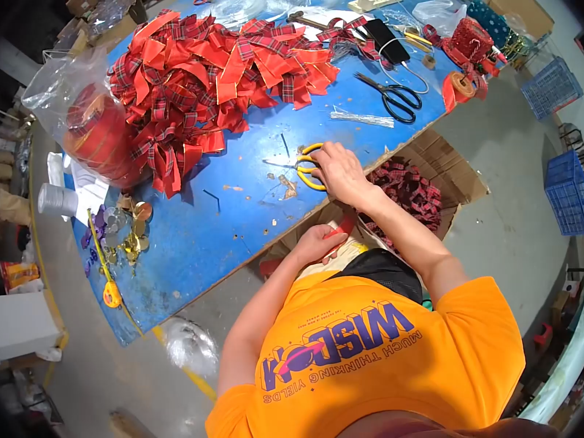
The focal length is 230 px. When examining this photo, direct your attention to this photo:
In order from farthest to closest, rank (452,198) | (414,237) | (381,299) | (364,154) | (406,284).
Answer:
(452,198) > (364,154) > (406,284) > (414,237) > (381,299)

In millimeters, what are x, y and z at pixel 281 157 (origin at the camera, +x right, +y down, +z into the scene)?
(-22, -132, 469)

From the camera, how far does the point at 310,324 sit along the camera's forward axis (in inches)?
9.99

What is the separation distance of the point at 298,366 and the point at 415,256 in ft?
0.949

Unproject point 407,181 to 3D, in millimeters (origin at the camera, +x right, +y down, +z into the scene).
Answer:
(580, -191, 1016)

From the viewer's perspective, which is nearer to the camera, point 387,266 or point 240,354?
point 240,354

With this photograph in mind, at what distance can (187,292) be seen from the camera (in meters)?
0.451

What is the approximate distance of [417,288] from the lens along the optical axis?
0.422 meters

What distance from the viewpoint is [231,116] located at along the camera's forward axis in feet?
1.548

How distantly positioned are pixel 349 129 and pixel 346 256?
292 mm

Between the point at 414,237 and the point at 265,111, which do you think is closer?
the point at 414,237

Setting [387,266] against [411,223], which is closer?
[411,223]

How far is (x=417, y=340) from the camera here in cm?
18.7

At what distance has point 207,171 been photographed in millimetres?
476

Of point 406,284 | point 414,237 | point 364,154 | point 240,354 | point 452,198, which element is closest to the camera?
point 240,354

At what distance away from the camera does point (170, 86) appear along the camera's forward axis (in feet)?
1.105

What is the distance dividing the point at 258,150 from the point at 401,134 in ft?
1.103

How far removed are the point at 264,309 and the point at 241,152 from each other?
330mm

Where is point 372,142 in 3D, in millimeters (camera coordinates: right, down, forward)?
(181, -174, 465)

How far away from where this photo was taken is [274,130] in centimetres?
47.8

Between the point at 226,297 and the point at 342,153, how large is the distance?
1010mm

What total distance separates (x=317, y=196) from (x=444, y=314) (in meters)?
0.324

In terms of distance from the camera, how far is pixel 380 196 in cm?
38.1
